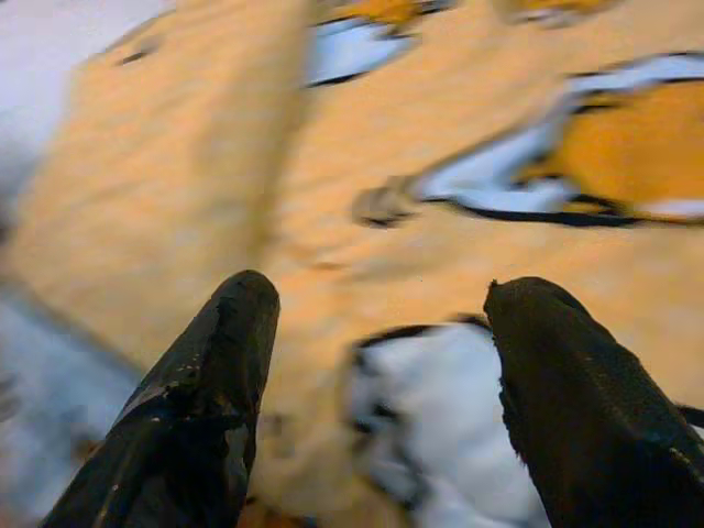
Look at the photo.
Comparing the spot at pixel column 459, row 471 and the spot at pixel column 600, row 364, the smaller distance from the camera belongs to the spot at pixel column 600, row 364.
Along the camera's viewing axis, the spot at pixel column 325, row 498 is 21 cm out.
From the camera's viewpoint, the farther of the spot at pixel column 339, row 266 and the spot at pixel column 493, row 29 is the spot at pixel column 493, row 29.
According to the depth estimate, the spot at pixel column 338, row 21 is 40 cm from the camera.
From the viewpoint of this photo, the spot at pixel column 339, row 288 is 23 cm away.
